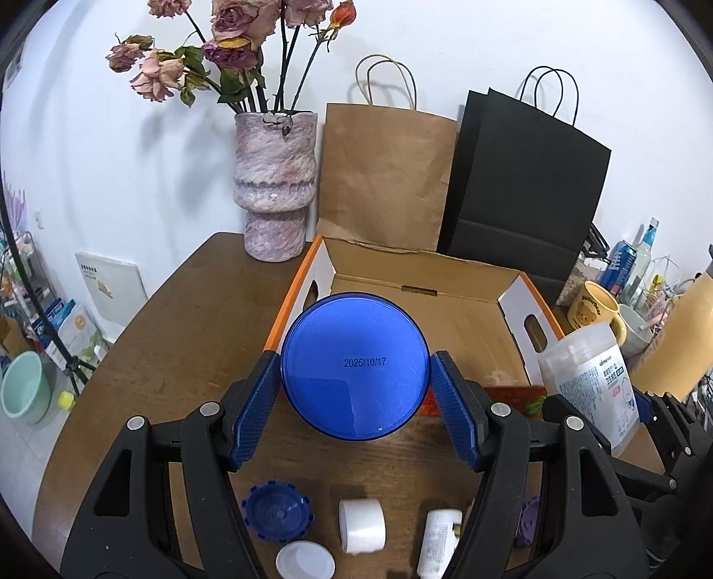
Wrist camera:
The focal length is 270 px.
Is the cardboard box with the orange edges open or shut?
The cardboard box is open at the top.
For this image, is the open cardboard box at column 428, row 307 less than 20 in away from the camera? (yes/no)
yes
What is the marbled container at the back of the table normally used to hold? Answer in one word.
Flowers
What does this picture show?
A black and blue gripper holds a round blue object above a brown table with an open box, paper bags, a vase of flowers and various small items.
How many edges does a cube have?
A cube has twelve edges.
